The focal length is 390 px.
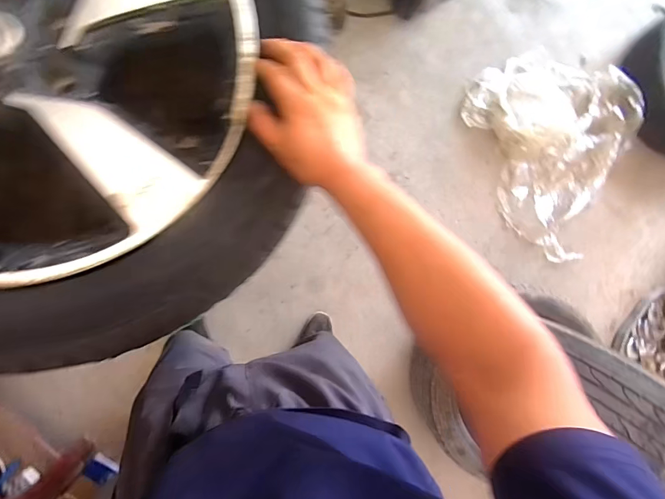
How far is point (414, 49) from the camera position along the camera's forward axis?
4.483 feet

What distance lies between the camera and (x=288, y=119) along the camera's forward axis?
389 mm

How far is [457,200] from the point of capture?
1.450 metres

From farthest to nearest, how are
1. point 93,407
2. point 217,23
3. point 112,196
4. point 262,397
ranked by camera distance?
point 93,407 > point 262,397 > point 217,23 > point 112,196

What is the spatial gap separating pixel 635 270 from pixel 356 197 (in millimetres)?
1705

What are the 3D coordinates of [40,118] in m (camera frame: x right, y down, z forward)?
(-0.285, -0.128, 0.397)

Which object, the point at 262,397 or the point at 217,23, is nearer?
the point at 217,23

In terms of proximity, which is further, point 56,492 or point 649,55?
point 649,55

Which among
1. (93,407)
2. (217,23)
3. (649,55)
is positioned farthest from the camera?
(649,55)

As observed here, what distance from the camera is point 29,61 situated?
400 mm

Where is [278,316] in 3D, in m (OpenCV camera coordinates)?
(-0.181, 0.227, 1.335)

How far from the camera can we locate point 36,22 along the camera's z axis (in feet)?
1.352

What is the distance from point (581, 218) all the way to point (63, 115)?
164.0cm

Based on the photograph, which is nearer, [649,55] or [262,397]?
[262,397]

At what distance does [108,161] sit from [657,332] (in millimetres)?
1949

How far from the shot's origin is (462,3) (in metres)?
1.488

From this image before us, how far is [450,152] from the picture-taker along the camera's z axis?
1.429 meters

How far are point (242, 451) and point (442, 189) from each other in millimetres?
1267

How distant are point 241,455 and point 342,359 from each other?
40.0cm

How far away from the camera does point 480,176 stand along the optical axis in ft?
4.748

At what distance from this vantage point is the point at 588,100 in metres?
1.471

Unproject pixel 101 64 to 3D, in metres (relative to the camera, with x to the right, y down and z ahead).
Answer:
(-0.247, -0.198, 0.431)

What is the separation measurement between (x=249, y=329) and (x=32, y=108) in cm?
100.4
